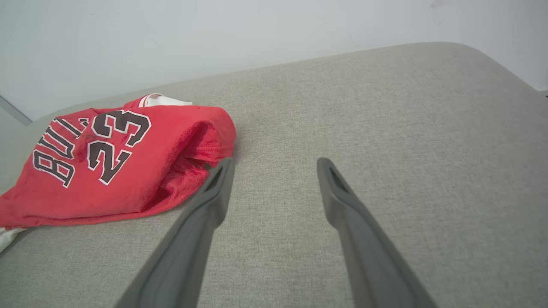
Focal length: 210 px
(1) Could you tell me how far apart the spot at pixel [364, 18] and the spot at pixel [91, 112] really are? Use cm. A rough figure will do.
Solution: Approximately 59 centimeters
(2) Could you work out the distance between the spot at pixel [195, 232] and the spot at pixel [320, 85]? Use cm. A rough figure will do.
Solution: Approximately 31 centimeters
(3) From where this photo was taken, how far away is the spot at pixel [208, 49]? Use cm. A rough figure will do.
Solution: Approximately 57 centimeters
(4) depth from camera for the spot at pixel [320, 85]
Use cm. A rough figure will do.
Solution: Approximately 33 centimeters
(5) Which is closest to the camera between the spot at pixel [91, 112] and the spot at pixel [203, 68]?
Solution: The spot at pixel [91, 112]
(6) Distance, the spot at pixel [203, 68] to the spot at pixel [208, 49]? Use cm. A rough figure will do.
Solution: Approximately 6 centimeters
(7) Work out how far the spot at pixel [364, 18] is from the camera's viewpoint. Use cm. A rough figure will do.
Solution: Approximately 50 centimeters
(8) For this image, determine the depth of the spot at pixel [195, 232]. Use cm. A rough figure will do.
Solution: Approximately 7 centimeters
